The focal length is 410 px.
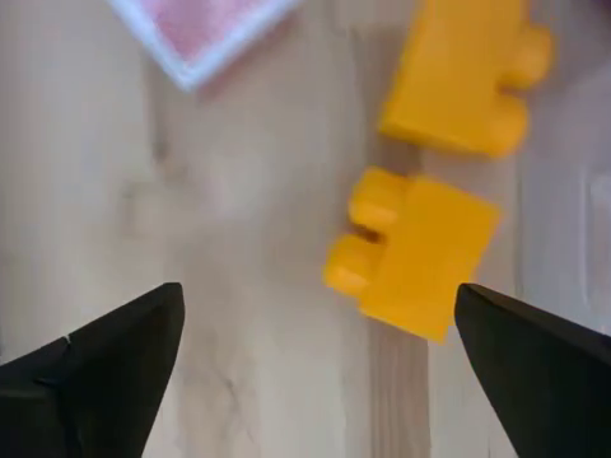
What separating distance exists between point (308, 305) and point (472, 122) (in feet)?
0.373

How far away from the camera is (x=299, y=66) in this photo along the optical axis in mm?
204

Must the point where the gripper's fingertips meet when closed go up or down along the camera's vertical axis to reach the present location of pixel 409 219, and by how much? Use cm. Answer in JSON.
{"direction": "up", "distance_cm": 2.4}

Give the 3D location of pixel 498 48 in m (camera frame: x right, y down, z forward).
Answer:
(0.079, -0.074, 0.173)

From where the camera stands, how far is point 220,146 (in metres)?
0.206

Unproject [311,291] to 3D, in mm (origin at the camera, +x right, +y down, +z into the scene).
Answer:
(3, 32, 210)

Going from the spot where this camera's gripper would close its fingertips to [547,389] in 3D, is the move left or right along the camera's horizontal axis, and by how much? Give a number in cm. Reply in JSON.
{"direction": "right", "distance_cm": 3.9}

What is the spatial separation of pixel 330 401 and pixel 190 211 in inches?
4.79

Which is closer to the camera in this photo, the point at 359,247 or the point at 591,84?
the point at 359,247

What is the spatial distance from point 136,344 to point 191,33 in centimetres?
15.5

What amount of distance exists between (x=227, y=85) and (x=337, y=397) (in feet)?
0.553

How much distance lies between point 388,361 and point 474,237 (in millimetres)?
80

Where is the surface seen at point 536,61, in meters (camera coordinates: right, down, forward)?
(0.097, -0.070, 0.177)

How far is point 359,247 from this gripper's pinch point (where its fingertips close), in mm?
76

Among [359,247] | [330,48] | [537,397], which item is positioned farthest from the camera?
[330,48]

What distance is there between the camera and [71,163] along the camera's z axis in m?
0.205

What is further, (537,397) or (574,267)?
(574,267)

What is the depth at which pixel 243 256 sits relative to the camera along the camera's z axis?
0.209 meters

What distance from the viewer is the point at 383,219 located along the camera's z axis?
0.180 m

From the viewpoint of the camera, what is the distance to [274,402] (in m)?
0.214

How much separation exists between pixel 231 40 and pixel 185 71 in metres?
0.025

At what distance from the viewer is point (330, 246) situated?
209 millimetres

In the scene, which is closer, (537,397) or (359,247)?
(537,397)

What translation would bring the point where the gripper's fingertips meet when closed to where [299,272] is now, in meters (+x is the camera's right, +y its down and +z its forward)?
(-0.008, 0.002, 0.100)

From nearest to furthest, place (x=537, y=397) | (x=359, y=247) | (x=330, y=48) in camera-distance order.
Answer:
(x=537, y=397) < (x=359, y=247) < (x=330, y=48)

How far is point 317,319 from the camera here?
0.693 feet

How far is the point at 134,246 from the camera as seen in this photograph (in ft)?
0.683
